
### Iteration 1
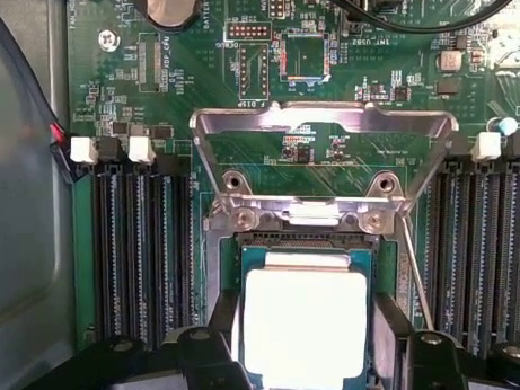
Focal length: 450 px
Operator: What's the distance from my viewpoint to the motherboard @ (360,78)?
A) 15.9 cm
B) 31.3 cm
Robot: A
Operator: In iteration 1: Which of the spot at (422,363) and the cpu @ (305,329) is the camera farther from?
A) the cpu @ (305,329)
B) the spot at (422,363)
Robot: A

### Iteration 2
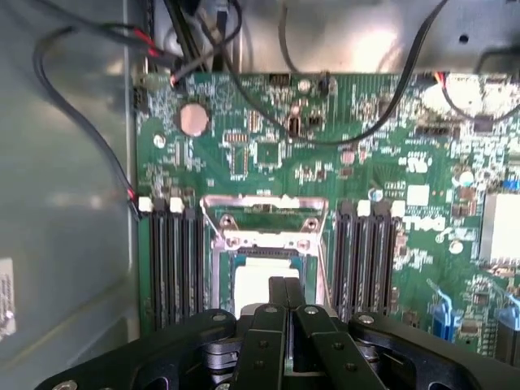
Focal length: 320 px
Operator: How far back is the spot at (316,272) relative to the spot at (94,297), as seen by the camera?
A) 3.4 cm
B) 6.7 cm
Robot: A
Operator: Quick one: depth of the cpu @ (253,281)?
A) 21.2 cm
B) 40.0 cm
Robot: A
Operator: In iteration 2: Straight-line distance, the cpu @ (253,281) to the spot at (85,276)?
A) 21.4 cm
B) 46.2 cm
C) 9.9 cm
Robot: C
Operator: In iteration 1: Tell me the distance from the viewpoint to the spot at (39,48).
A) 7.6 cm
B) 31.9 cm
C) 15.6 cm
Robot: C
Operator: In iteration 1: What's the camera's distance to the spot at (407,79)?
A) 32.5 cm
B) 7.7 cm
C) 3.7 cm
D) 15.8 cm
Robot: D
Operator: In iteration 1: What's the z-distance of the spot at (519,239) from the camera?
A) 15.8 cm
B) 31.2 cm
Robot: A
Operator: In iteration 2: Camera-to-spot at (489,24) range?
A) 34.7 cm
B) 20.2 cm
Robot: B
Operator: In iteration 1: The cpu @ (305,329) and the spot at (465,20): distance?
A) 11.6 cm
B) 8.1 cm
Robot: A
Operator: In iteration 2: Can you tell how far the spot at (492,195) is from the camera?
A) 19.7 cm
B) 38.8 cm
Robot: A
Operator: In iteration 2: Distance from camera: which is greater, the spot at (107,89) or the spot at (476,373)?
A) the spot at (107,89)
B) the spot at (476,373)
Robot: A
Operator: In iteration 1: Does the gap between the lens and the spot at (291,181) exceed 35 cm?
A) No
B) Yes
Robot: A
